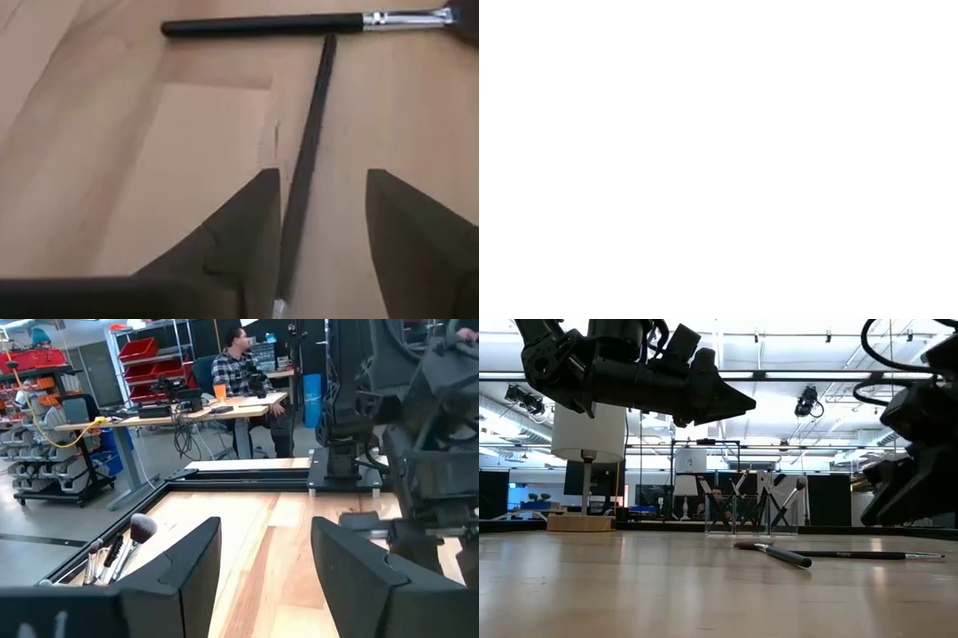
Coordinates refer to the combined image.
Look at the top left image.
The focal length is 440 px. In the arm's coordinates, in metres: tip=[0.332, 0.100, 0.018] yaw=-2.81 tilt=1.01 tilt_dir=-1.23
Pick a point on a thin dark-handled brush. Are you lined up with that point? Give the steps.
Thin dark-handled brush: pixel (302, 163)
Where the gripper would land if it went straight down: (321, 234)
Gap right in the picture: about -0.005 m
Gap up in the picture: about 0.024 m
Picture right, in the arm's axes = (cos(yaw), sin(yaw)) = (cos(-2.81), sin(-2.81)) = (-0.946, -0.326)
Picture up, in the arm's axes = (-sin(yaw), cos(yaw)) = (0.326, -0.946)
Move = gap right * picture right + gap up * picture up = -0.005 * (-0.946, -0.326) + 0.024 * (0.326, -0.946) = (0.013, -0.021) m
Goal = tip + move = (0.332, 0.100) + (0.013, -0.021) = (0.345, 0.079) m
Distance to move = sqrt(0.013^2 + (-0.021)^2) = 0.025 m
Lined up (within 0.02 m)? 0.025 >= 0.02, so no
